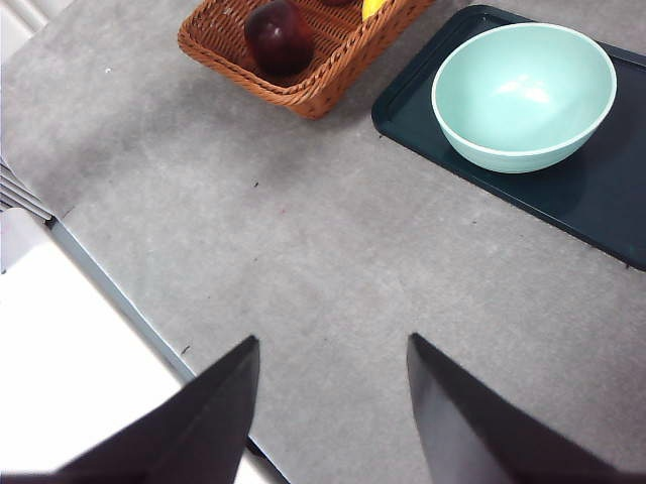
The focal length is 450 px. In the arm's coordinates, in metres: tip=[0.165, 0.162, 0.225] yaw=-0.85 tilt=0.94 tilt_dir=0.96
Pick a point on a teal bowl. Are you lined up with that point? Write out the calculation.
Teal bowl: pixel (521, 95)
Where the gripper would land, going straight down: (430, 441)
Error right in the image ≈ 0.102 m
Error up in the image ≈ 0.256 m
Image right, in the arm's axes = (cos(yaw), sin(yaw)) = (cos(-0.85), sin(-0.85)) = (0.660, -0.751)
Image up, in the arm's axes = (-sin(yaw), cos(yaw)) = (0.751, 0.660)
Move = error right × image right + error up × image up = 0.102 × (0.660, -0.751) + 0.256 × (0.751, 0.660) = (0.260, 0.092) m
Target = tip + move = (0.165, 0.162) + (0.260, 0.092) = (0.425, 0.254) m
Length of the move = √(0.260² + 0.092²) = 0.276 m
Lined up (within 0.02 m)? 0.276 ≥ 0.02, so no
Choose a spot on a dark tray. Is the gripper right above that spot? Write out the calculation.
Dark tray: pixel (590, 196)
Where the gripper would land, going straight down: (430, 441)
Error right in the image ≈ 0.131 m
Error up in the image ≈ 0.159 m
Image right, in the arm's axes = (cos(yaw), sin(yaw)) = (cos(-0.85), sin(-0.85)) = (0.660, -0.751)
Image up, in the arm's axes = (-sin(yaw), cos(yaw)) = (0.751, 0.660)
Move = error right × image right + error up × image up = 0.131 × (0.660, -0.751) + 0.159 × (0.751, 0.660) = (0.206, 0.007) m
Target = tip + move = (0.165, 0.162) + (0.206, 0.007) = (0.371, 0.169) m
Length of the move = √(0.206² + 0.007²) = 0.206 m
Lined up (within 0.02 m)? 0.206 ≥ 0.02, so no
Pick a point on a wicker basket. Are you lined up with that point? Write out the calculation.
Wicker basket: pixel (348, 42)
Where the gripper would land, going straight down: (430, 441)
Error right in the image ≈ -0.027 m
Error up in the image ≈ 0.300 m
Image right, in the arm's axes = (cos(yaw), sin(yaw)) = (cos(-0.85), sin(-0.85)) = (0.660, -0.751)
Image up, in the arm's axes = (-sin(yaw), cos(yaw)) = (0.751, 0.660)
Move = error right × image right + error up × image up = -0.027 × (0.660, -0.751) + 0.300 × (0.751, 0.660) = (0.207, 0.218) m
Target = tip + move = (0.165, 0.162) + (0.207, 0.218) = (0.372, 0.380) m
Length of the move = √(0.207² + 0.218²) = 0.301 m
Lined up (within 0.02 m)? 0.301 ≥ 0.02, so no
